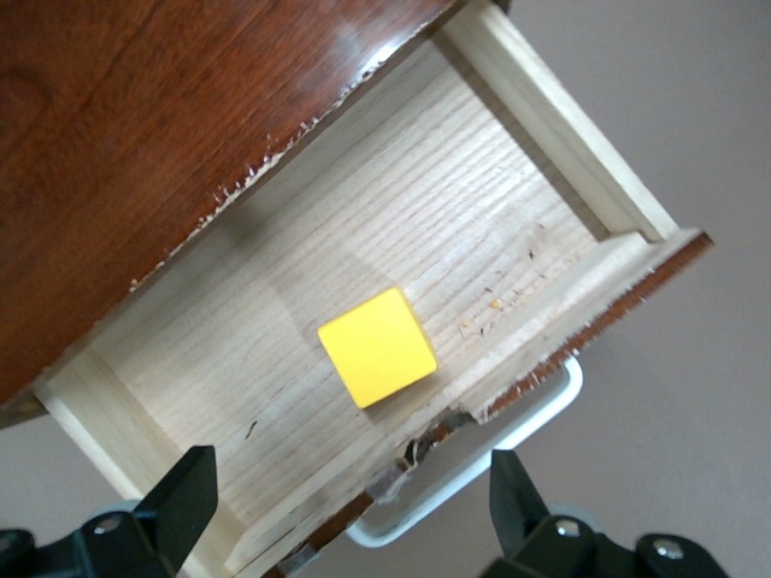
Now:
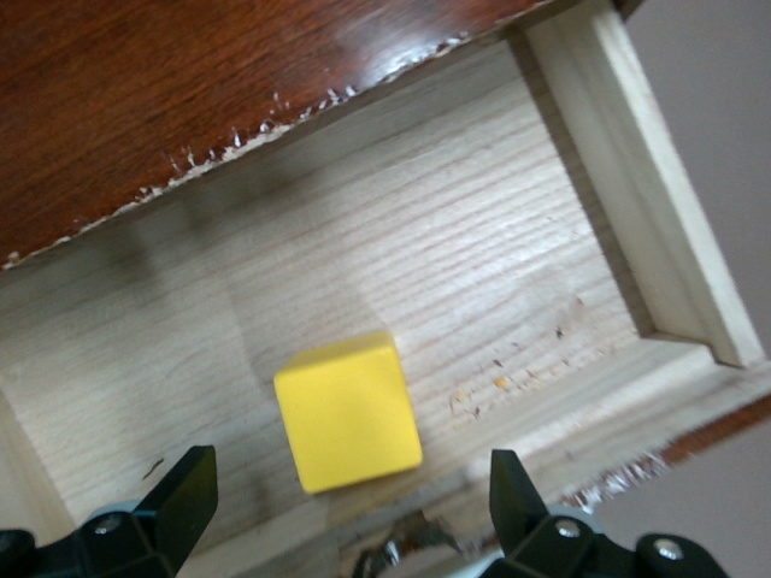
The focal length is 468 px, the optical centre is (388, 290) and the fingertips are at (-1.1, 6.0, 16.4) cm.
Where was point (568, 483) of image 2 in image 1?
[542, 353]
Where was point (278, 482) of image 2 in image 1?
[344, 419]
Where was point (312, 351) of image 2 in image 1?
[344, 314]
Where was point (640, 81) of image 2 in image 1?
[526, 49]
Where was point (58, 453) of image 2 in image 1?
[182, 433]
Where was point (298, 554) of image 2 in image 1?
[366, 457]
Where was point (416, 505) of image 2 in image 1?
[444, 404]
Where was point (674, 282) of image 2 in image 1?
[601, 190]
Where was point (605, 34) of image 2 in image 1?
[490, 22]
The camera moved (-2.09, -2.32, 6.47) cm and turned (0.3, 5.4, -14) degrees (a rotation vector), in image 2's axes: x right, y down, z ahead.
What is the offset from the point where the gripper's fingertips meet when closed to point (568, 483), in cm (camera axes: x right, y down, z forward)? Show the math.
Same point in image 1: (542, 353)
Lens distortion: small
Without the rotation = (542, 353) rotated by (-0.3, -5.4, 14) degrees = (476, 383)
Parallax in y = 383 - 483 = -100 px
Pixels from centre = 383 - 290 = 93 px
Depth = (focal length × move down - pixels from centre × move ahead) / parallax = (468 × (-2.32) - 93 × 6.47) / (-100) = (-1085.76 - 601.71) / (-100) = -1687.47 / (-100) = 16.9 cm
Right of the camera = (x - centre x) × depth / focal length = (568 - 388) × 16.9 / 468 = 6.5 cm
Down from the camera = (y - centre y) × depth / focal length = (483 - 290) × 16.9 / 468 = 7.0 cm
From the fingertips = (right, down, depth) - fingertips = (6.5, 7.0, 16.9) - (-1.1, 6.0, 16.4) = (7.6, 1.0, 0.5) cm
Between the fingers? no
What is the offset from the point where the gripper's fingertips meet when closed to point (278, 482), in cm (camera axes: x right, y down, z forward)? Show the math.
Same point in image 1: (344, 419)
Lens distortion: small
Without the rotation = (344, 419) rotated by (-0.3, -5.4, 14) degrees = (268, 404)
Parallax in y = 404 - 482 = -78 px
Pixels from centre = 404 - 290 = 114 px
Depth = (focal length × move down - pixels from centre × move ahead) / parallax = (468 × (-2.32) - 114 × 6.47) / (-78) = (-1085.76 - 737.58) / (-78) = -1823.34 / (-78) = 23.4 cm
Right of the camera = (x - centre x) × depth / focal length = (278 - 388) × 23.4 / 468 = -5.5 cm
Down from the camera = (y - centre y) × depth / focal length = (482 - 290) × 23.4 / 468 = 9.6 cm
From the fingertips = (right, down, depth) - fingertips = (-5.5, 9.6, 23.4) - (-1.1, 6.0, 16.4) = (-4.4, 3.6, 7.0) cm
Between the fingers? no
